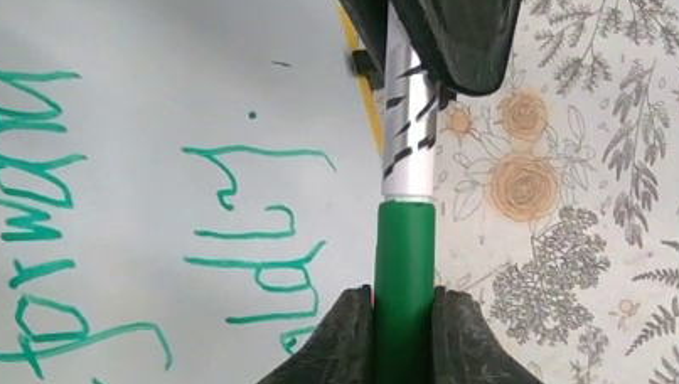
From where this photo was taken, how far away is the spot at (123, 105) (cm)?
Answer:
It's about 29.6 centimetres away.
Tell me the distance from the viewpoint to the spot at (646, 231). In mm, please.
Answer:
About 404 millimetres.
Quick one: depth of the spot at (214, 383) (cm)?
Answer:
The depth is 29.0 centimetres.
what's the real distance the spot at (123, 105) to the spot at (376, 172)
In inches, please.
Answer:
That's roughly 5.4 inches.
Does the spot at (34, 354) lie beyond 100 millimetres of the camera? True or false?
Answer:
true
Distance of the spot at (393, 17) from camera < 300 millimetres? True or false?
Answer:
true
